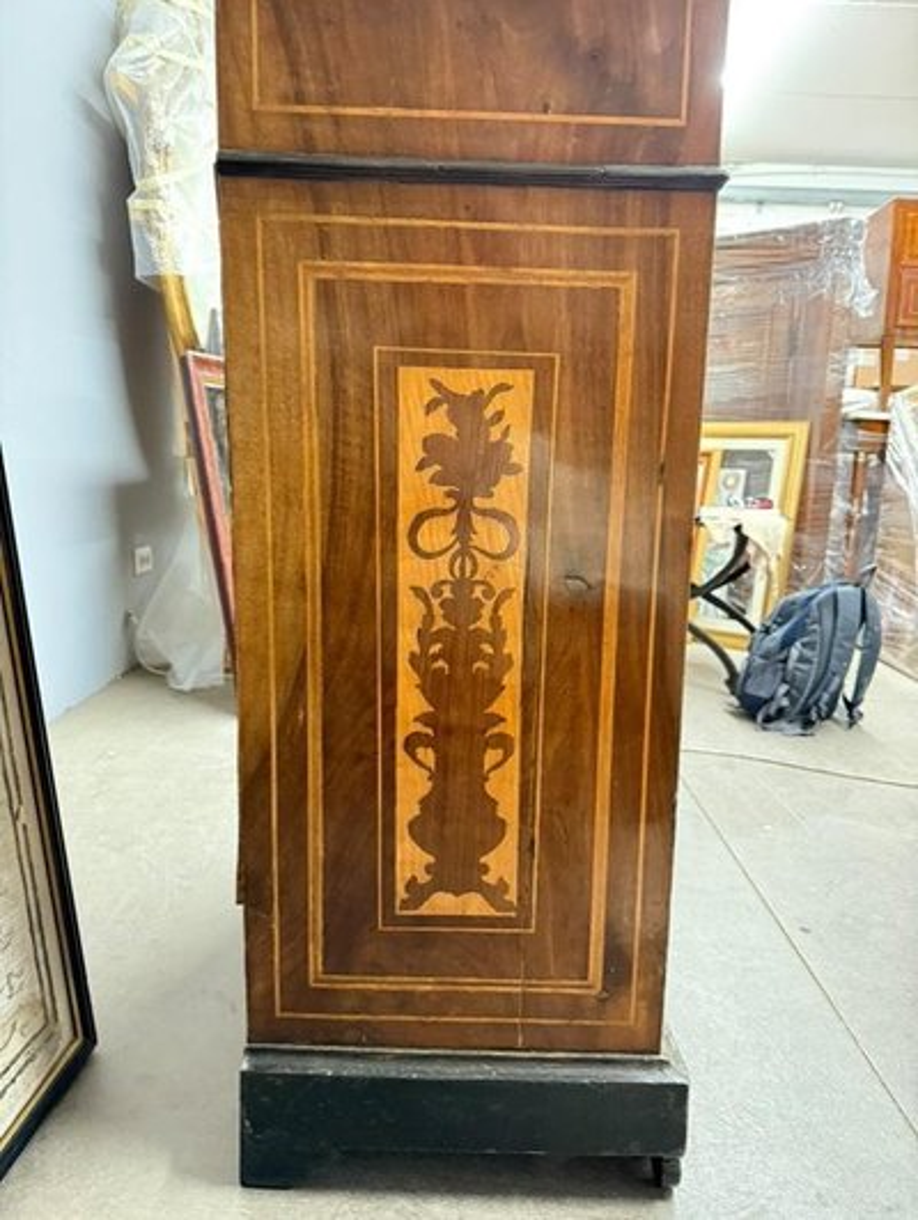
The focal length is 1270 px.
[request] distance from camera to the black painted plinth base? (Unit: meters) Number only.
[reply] 1.62
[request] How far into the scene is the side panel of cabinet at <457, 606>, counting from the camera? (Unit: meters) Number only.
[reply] 1.57
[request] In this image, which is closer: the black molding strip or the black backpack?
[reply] black molding strip
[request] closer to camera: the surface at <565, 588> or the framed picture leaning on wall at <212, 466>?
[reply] surface at <565, 588>
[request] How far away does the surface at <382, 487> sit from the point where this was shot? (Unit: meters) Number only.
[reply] 1.54
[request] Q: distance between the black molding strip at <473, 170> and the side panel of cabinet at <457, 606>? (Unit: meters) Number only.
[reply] 0.51
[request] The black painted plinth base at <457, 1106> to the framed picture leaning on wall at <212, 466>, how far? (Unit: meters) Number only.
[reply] 1.99
